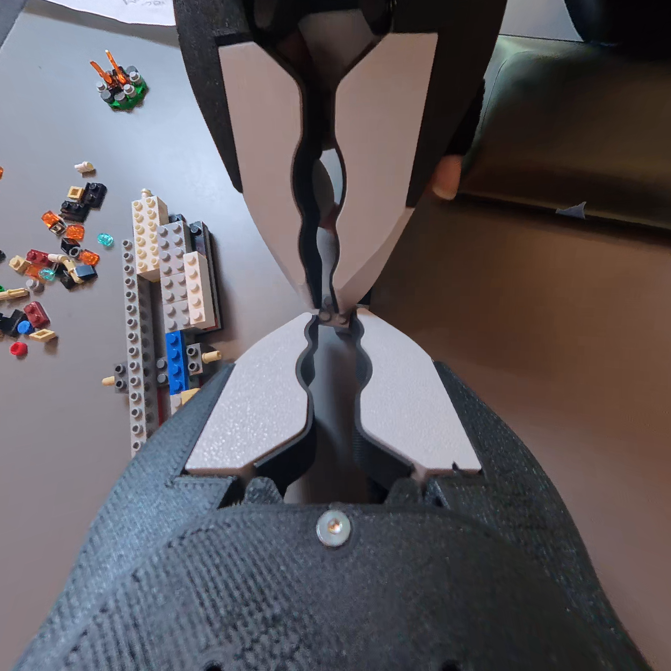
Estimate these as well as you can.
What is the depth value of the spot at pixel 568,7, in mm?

180 mm

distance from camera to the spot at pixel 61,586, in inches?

5.5 in

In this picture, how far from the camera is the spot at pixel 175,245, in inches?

6.2 in

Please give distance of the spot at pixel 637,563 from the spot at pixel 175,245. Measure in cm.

26.5 cm

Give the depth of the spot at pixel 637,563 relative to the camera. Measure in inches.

4.7 in

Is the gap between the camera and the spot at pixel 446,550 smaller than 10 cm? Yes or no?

yes

